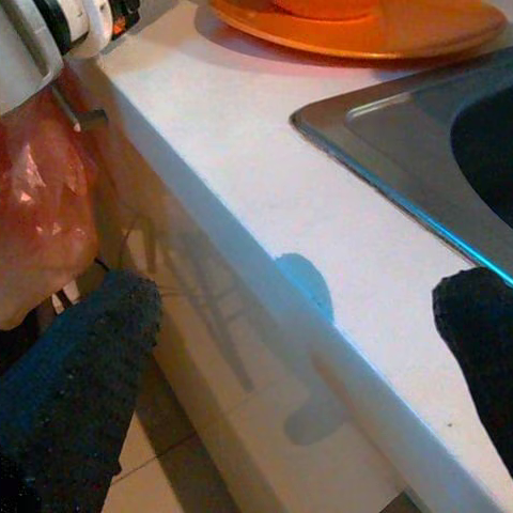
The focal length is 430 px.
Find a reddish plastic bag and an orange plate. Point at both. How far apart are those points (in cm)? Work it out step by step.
Reddish plastic bag: pixel (35, 241), depth ≈ 42.6 cm
Orange plate: pixel (410, 29), depth ≈ 32.7 cm
Difference in the image plane ≈ 37.7 cm
Depth difference = 42.6 − 32.7 = 9.9 cm
Total distance = √(difference in the image plane² + depth difference²) = √(37.7² + 9.9²) = 39.0 cm
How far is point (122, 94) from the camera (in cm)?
27.1
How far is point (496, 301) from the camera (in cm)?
7.9
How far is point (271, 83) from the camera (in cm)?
27.5
